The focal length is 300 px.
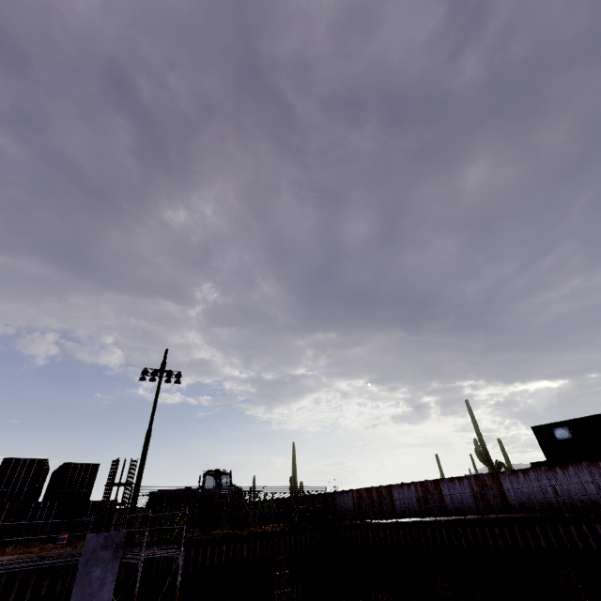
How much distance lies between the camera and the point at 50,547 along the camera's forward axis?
57.1 feet

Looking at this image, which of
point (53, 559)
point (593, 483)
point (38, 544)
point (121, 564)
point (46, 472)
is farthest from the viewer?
point (46, 472)

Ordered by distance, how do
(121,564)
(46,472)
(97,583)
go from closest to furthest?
(97,583), (121,564), (46,472)

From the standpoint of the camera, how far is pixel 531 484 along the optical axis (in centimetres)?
1803

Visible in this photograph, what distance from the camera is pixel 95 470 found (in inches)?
944

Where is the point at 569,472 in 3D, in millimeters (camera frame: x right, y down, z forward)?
(15248, 9766, 17031)

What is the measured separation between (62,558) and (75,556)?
503mm

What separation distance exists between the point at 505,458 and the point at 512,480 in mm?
9908

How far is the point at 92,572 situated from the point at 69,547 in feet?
57.4

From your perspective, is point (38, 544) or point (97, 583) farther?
point (38, 544)

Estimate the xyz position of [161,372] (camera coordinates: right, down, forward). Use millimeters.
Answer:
(-9803, 5050, 21125)

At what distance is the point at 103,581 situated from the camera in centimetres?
621

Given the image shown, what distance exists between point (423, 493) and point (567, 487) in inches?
344

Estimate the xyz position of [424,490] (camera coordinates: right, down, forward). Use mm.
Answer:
(9116, 13932, 22016)

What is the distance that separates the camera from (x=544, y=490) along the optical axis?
17531 mm

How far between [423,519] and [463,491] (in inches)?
145

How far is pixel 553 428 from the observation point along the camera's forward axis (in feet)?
71.8

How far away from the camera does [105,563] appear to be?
634 centimetres

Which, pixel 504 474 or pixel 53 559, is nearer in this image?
pixel 53 559

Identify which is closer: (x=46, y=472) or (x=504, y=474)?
(x=504, y=474)

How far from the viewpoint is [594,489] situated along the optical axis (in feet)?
52.9

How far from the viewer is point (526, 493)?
18.0 meters

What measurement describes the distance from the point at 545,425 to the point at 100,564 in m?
27.7
